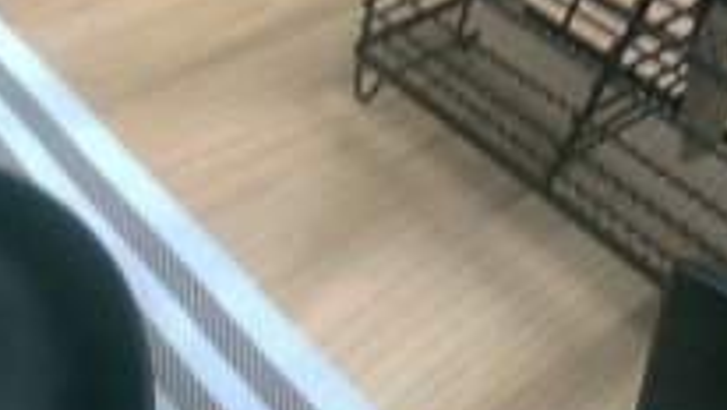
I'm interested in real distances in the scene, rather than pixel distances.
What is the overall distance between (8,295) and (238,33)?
0.578 ft

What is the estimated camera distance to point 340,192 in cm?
29.9

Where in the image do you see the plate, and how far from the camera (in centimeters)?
[5, 298], 22.9 centimeters

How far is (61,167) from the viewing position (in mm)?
287

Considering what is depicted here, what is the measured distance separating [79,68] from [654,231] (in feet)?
0.79

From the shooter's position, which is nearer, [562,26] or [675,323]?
[675,323]

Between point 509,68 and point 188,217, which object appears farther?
point 509,68

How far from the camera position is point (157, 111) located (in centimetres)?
31.6

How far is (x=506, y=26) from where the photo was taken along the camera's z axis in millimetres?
384

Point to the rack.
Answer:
(605, 104)

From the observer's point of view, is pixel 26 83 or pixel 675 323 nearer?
pixel 675 323

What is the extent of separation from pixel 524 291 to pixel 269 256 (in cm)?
8.9

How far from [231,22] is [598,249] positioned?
190 mm

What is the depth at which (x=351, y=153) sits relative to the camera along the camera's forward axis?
1.030 ft

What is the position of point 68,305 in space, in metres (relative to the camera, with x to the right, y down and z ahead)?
(-0.091, 0.031, 0.225)

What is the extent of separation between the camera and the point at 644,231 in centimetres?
30.5

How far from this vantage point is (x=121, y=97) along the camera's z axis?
1.044 feet

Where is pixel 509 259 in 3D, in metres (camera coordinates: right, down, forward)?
(0.051, 0.020, 0.288)

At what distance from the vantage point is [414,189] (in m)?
0.31
